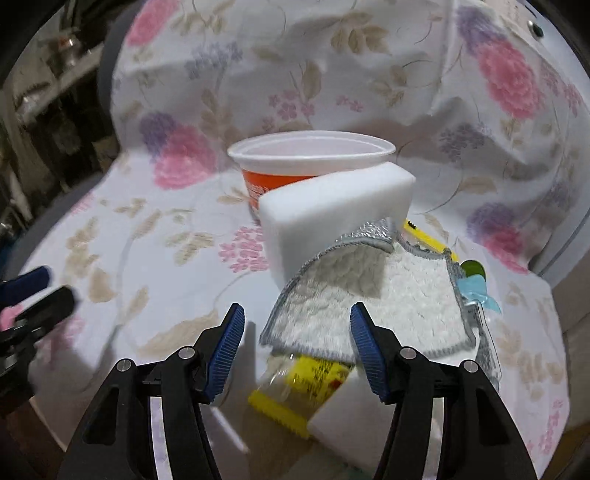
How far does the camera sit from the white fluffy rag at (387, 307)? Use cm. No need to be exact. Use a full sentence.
The white fluffy rag at (387, 307) lies at roughly 14 cm from the camera.

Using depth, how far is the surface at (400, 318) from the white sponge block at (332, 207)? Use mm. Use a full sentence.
Going straight from the surface at (400, 318) to the white sponge block at (332, 207) covers 85 mm.

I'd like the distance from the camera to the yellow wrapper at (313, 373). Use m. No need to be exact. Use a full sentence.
The yellow wrapper at (313, 373) lies at roughly 0.12 m from the camera.

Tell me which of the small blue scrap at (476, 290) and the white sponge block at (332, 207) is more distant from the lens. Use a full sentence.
Ranking the small blue scrap at (476, 290) and the white sponge block at (332, 207) by depth, the farther comes out as the small blue scrap.

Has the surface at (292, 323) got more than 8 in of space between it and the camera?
No.

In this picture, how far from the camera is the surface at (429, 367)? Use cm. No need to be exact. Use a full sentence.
Along the camera's viewing axis, the surface at (429, 367) is 6 cm out.

